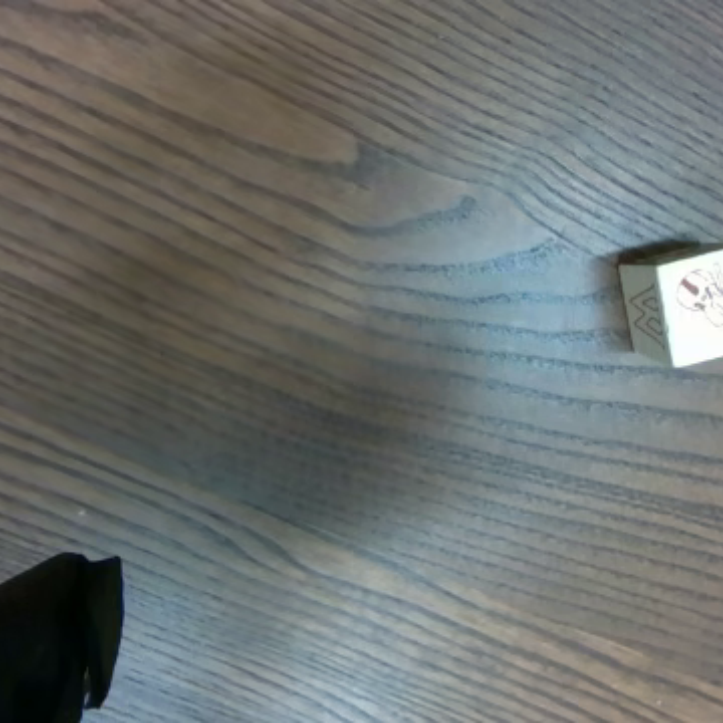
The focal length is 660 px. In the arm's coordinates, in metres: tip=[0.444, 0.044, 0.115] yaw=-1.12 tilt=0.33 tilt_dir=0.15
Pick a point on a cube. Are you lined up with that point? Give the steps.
Cube: at (691, 288)
Spot straight below the gripper: (379, 414)
Offset right in the picture ≈ 0.088 m
Offset up in the picture ≈ 0.043 m
Picture right, in the arm's axes = (cos(yaw), sin(yaw)) = (cos(-1.12), sin(-1.12)) = (0.436, -0.900)
Picture up, in the arm's axes = (-sin(yaw), cos(yaw)) = (0.900, 0.436)
Move = offset right × picture right + offset up × picture up = 0.088 × (0.436, -0.900) + 0.043 × (0.900, 0.436) = (0.077, -0.060) m
Goal = tip + move = (0.444, 0.044) + (0.077, -0.060) = (0.521, -0.016) m
Distance to move = √(0.077² + (-0.060)²) = 0.098 m
Lined up (within 0.02 m)? 0.098 ≥ 0.02, so no
